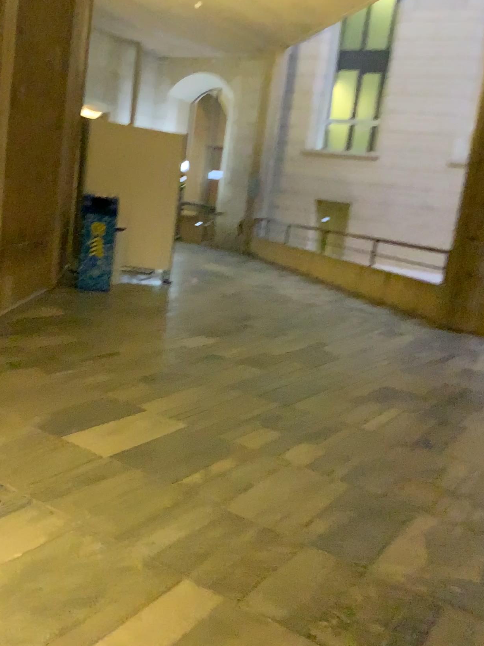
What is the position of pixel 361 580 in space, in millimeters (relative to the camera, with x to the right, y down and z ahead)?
(378, 815, 2023)

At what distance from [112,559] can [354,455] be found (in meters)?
1.49

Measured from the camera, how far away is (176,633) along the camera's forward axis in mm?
1666

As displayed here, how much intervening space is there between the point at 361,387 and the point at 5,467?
2608mm

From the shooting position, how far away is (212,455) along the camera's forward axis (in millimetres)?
2872

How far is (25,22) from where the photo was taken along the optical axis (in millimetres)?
4531

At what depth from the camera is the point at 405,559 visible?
2.19m

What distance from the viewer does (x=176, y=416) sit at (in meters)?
3.31

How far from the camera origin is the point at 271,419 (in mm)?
3469

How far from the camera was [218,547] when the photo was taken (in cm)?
210

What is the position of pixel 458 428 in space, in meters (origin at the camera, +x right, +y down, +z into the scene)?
(1.29, 0.63, 3.76)

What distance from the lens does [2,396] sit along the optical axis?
10.5 ft

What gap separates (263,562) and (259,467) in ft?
2.52

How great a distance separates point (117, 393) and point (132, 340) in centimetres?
123

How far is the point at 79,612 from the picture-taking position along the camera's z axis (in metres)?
1.69

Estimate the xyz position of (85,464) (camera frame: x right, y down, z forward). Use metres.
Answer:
(-0.64, 0.58, 2.58)

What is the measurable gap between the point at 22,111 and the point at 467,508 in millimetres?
4051
